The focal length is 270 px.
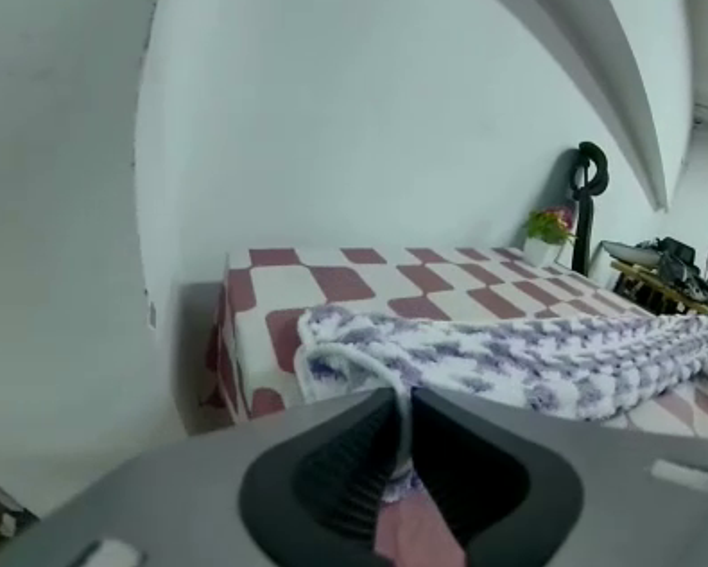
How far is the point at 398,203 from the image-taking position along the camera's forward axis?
0.52 m

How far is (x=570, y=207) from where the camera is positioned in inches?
32.60

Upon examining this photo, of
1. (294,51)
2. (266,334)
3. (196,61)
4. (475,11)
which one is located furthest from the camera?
(475,11)

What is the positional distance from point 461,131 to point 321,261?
1.348 ft

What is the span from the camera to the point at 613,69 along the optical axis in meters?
0.51

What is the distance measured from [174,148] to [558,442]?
45.6 centimetres

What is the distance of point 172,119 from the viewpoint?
28.7 cm

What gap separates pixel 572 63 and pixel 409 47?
2.141 ft

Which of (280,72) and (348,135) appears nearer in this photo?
(280,72)

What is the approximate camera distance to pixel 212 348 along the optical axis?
0.42 m

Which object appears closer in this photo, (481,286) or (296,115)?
(296,115)

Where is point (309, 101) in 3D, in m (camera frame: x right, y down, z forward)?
(-0.076, -0.270, 0.355)

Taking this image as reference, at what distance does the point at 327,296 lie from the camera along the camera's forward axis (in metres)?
0.31

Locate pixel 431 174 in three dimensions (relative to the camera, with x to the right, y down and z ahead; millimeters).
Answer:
(156, -225, 513)

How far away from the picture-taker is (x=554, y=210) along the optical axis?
0.51m

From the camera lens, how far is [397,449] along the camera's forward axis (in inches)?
4.19

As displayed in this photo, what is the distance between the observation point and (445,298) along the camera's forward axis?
0.35 metres

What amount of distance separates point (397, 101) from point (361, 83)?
7.5cm

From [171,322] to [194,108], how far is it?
0.28m

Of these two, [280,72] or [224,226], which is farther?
[224,226]

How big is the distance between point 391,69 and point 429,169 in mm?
210

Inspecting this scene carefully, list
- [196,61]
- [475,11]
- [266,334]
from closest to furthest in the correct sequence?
[266,334] < [196,61] < [475,11]

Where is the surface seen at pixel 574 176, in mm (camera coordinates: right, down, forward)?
(812, -389, 748)
